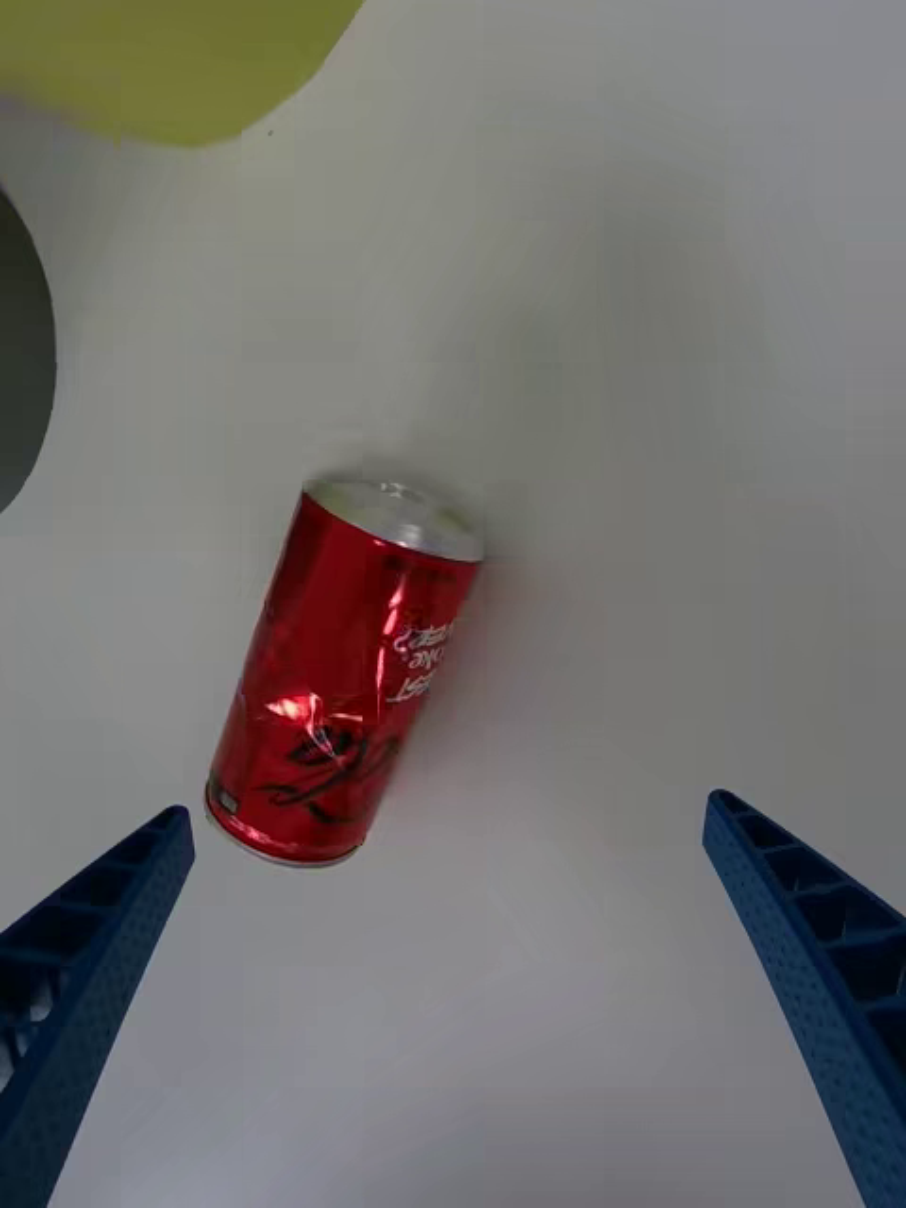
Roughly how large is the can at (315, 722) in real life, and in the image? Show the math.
Physical size: about 11.6 cm
Edges: (264, 856), (408, 484)
Apparent size = sqrt((408 - 264)^2 + (856 - 484)^2) = 399 px
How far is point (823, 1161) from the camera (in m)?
0.198
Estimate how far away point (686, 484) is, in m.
0.193
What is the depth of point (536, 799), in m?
0.222
